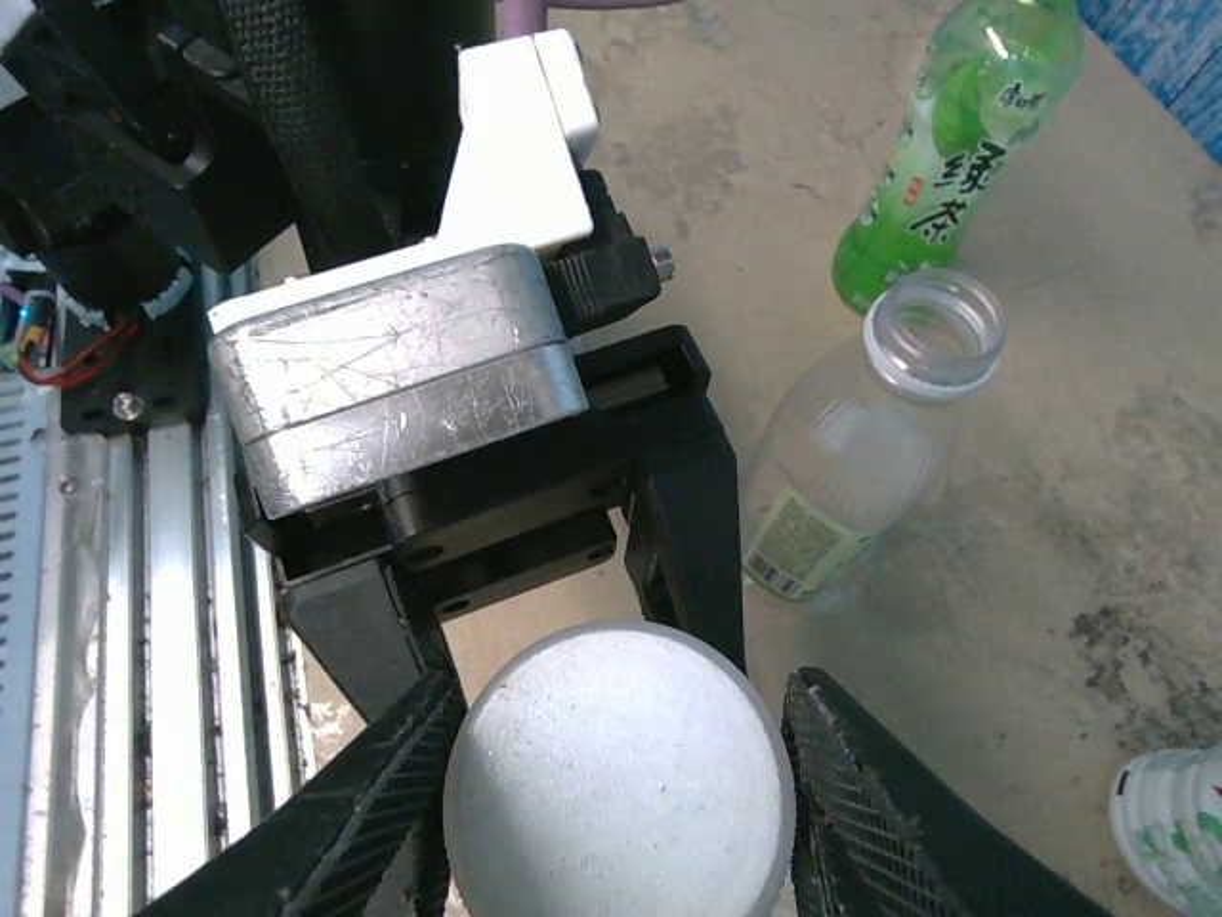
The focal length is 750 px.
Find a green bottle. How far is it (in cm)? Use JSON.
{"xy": [1003, 58], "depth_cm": 32.4}
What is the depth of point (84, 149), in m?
0.209
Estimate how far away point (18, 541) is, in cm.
36.6
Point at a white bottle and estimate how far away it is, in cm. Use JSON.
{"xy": [863, 434], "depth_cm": 24.5}
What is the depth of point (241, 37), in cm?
13.4
